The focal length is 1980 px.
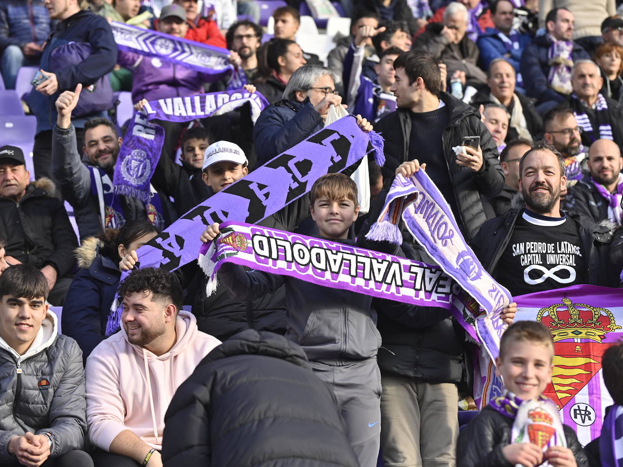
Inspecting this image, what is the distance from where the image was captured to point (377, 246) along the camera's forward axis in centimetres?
1083

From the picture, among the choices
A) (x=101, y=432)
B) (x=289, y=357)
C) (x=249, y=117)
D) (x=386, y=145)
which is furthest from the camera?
(x=249, y=117)

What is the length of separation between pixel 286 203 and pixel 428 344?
166cm

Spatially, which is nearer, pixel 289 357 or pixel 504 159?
pixel 289 357

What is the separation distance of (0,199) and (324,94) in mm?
2769

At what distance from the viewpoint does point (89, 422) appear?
10.0m

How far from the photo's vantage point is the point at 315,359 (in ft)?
33.0

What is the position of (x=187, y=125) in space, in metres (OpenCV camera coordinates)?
(-1.10, -0.96, 17.73)

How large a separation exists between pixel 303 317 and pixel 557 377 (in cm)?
149

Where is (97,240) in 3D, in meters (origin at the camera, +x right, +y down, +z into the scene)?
(-1.33, 0.04, 12.37)

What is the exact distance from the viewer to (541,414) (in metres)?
7.75

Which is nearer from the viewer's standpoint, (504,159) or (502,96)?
(504,159)

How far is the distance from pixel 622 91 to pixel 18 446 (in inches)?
496

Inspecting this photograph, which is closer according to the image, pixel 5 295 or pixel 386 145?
pixel 5 295

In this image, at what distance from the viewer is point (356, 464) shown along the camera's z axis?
6.59 meters

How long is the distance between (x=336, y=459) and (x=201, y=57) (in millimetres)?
12448

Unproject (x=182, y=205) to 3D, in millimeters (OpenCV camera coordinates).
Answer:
(-953, -209, 14632)

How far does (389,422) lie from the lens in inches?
413

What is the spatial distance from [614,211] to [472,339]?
14.9 ft

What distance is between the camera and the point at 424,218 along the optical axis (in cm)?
1100

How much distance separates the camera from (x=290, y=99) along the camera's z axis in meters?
13.5

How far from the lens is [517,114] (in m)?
18.9

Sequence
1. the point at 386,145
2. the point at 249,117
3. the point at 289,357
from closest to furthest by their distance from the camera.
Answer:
1. the point at 289,357
2. the point at 386,145
3. the point at 249,117
